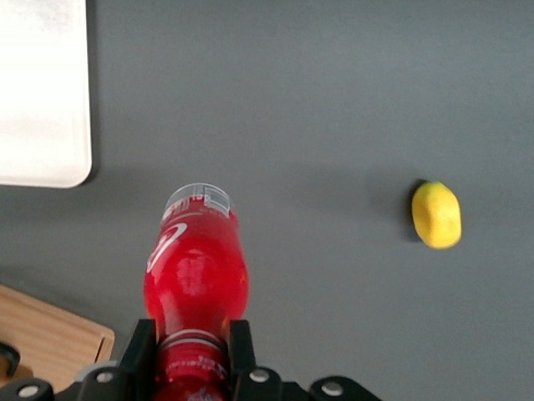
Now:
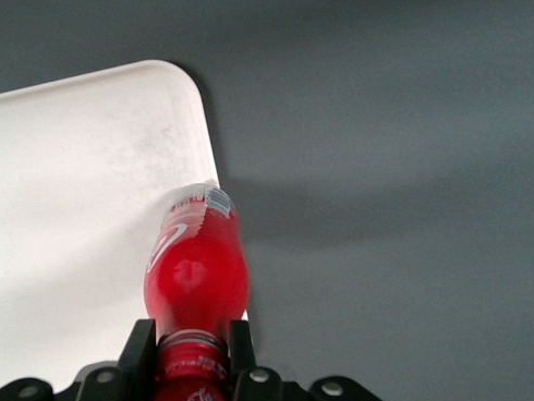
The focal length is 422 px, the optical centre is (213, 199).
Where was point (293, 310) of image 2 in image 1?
[126, 150]
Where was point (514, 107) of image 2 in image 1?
[300, 44]
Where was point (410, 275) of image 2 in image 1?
[211, 146]
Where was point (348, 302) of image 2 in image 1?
[165, 154]
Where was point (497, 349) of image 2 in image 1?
[260, 215]
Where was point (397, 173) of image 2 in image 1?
[214, 69]
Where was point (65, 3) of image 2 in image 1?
out of view
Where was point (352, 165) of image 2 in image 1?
[185, 54]
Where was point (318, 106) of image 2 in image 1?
[169, 3]
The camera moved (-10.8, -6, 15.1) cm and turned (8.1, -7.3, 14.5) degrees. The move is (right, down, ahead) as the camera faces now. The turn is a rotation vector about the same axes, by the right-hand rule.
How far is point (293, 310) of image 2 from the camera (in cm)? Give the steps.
Same point in image 1: (126, 150)
Lens distortion: small
With the camera's turn undone = (126, 150) rotated by (-8.1, 7.3, -14.5) degrees = (179, 226)
Disparity in x = 179 - 293 = -114 px
Pixels from centre = 179 - 213 = -34 px
Depth = (focal length · move right - pixels from centre · move ahead) / disparity = (422 · (-10.8) - (-34) · 15.1) / (-114) = (-4557.6 - (-513.4)) / (-114) = -4044.2 / (-114) = 35.5 cm
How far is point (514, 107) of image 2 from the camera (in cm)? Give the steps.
Same point in image 1: (300, 44)
Lens distortion: small
With the camera's turn undone = (300, 44) rotated by (-8.1, 7.3, -14.5) degrees = (318, 82)
Disparity in x = 318 - 514 = -196 px
Pixels from centre = 318 - 213 = 105 px
Depth = (focal length · move right - pixels from centre · move ahead) / disparity = (422 · (-10.8) - 105 · 15.1) / (-196) = (-4557.6 - 1585.5) / (-196) = -6143.1 / (-196) = 31.3 cm
